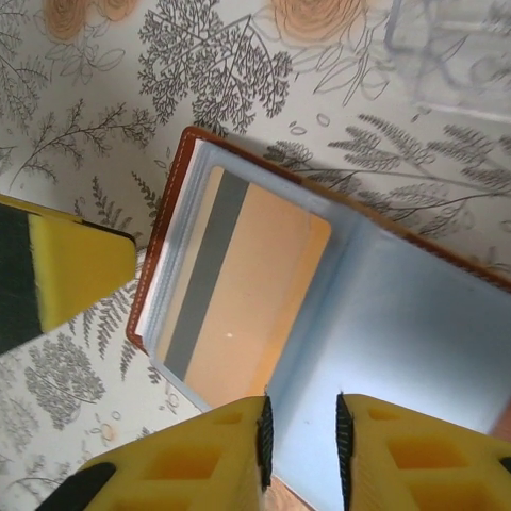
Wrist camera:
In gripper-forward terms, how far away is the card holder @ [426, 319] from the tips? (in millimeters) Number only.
32
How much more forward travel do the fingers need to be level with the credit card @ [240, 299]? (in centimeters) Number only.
6.1
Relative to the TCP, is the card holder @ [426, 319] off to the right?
Yep.
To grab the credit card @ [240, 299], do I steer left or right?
left
